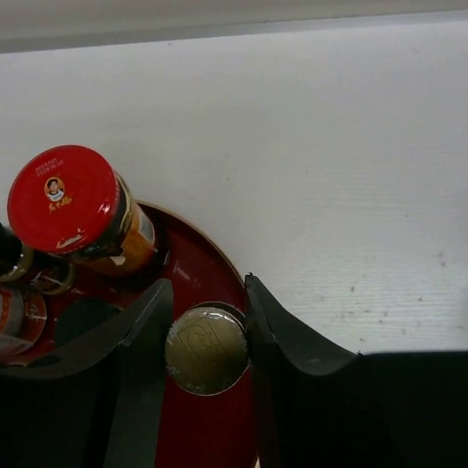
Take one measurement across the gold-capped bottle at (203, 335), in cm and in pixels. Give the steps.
True size ≈ 3.0 cm
Opposite edges: (200, 303), (211, 394)
Size in the image = sqrt((211 - 200)^2 + (394 - 303)^2) = 92 px
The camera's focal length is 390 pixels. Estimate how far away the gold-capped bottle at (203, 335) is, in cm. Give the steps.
Distance = focal length * true size / size in the image = 390 * 3.0 / 92 = 12.7 cm
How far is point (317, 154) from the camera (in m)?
0.353
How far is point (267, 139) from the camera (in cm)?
36.4
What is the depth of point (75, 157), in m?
0.221
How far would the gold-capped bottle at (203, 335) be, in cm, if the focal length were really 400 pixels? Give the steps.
Distance = focal length * true size / size in the image = 400 * 3.0 / 92 = 13.0 cm
